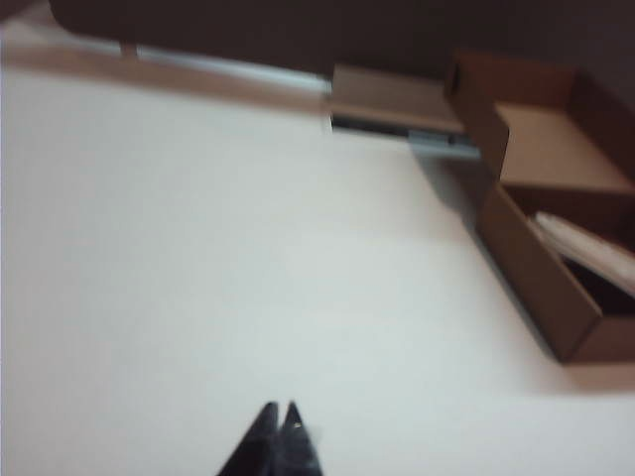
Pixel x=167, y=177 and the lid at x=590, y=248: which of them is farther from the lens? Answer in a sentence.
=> In terms of distance to the camera, between pixel x=167, y=177 and the lid at x=590, y=248 the larger belongs to pixel x=167, y=177.
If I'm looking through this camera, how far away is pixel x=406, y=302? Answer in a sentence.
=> Measured from the camera, pixel x=406, y=302 is 40.8 centimetres away.
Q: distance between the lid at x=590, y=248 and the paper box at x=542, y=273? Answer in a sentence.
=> The vector from the lid at x=590, y=248 to the paper box at x=542, y=273 has a length of 5.7 centimetres.
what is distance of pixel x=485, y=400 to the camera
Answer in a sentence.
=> The camera sees pixel x=485, y=400 at a depth of 34.3 centimetres.
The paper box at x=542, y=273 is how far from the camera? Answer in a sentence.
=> The camera is separated from the paper box at x=542, y=273 by 41.1 centimetres.
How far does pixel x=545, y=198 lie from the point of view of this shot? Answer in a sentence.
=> As far as I can tell, pixel x=545, y=198 is 51.4 centimetres from the camera.
